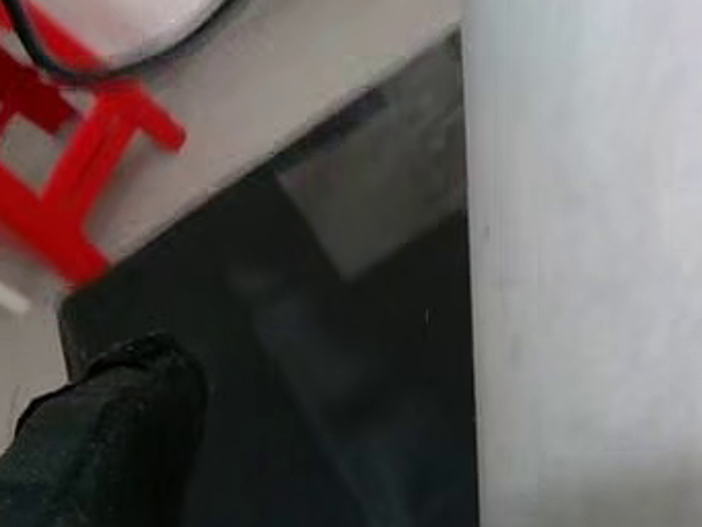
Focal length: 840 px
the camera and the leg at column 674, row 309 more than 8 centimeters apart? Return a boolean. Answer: false
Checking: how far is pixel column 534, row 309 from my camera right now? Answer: About 6.5 centimeters.
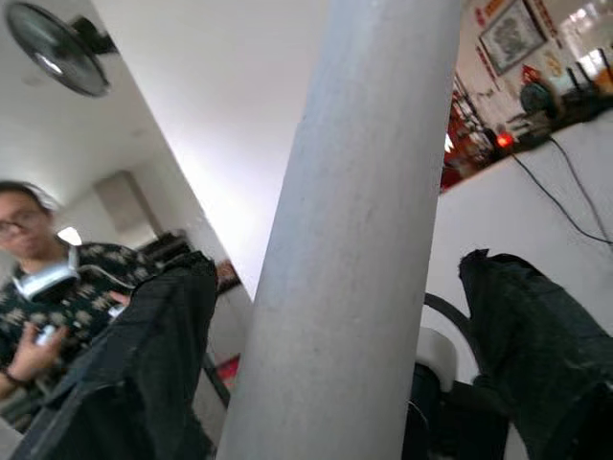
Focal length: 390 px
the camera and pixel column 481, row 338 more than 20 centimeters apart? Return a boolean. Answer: false
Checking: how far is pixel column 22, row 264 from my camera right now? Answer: About 99.4 centimeters.
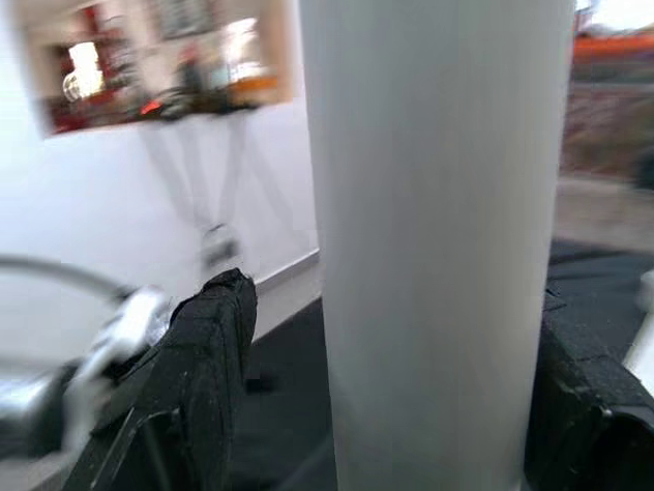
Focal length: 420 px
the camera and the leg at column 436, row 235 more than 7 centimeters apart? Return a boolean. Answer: false
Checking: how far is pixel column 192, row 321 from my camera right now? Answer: About 7.6 centimeters.
